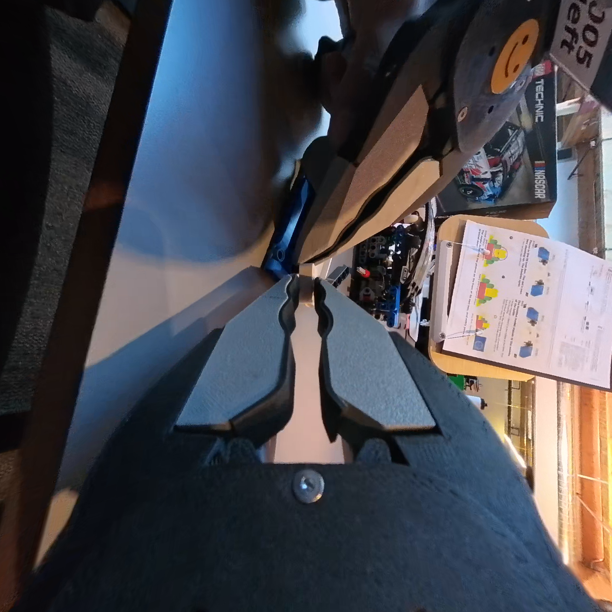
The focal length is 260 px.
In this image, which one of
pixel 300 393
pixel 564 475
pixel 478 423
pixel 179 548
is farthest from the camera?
pixel 564 475

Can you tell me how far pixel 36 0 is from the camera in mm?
100

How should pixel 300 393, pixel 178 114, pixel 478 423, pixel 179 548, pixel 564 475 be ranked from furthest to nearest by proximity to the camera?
pixel 564 475 → pixel 300 393 → pixel 178 114 → pixel 478 423 → pixel 179 548

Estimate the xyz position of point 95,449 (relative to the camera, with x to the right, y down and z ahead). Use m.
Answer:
(-0.068, 0.046, 0.085)

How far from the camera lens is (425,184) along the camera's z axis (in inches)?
6.21

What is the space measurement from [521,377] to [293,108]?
65.6cm

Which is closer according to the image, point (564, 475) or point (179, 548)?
point (179, 548)

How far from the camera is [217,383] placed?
75mm

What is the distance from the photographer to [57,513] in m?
0.077

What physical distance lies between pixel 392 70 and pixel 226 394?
136 millimetres

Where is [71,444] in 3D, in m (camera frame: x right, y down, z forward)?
(-0.071, 0.042, 0.079)

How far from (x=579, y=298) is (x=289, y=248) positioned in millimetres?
734

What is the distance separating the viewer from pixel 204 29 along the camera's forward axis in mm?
110

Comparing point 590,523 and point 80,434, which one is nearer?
point 80,434

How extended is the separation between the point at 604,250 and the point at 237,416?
7.398 metres

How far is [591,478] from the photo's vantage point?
15.118 feet

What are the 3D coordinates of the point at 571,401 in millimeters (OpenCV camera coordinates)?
(4916, 1767, 4838)

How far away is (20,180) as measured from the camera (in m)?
0.213

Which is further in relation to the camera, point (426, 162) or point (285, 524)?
point (426, 162)

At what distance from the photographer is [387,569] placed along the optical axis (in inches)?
1.58

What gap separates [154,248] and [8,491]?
0.088m

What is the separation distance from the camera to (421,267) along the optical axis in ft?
0.881

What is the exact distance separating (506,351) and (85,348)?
679 mm
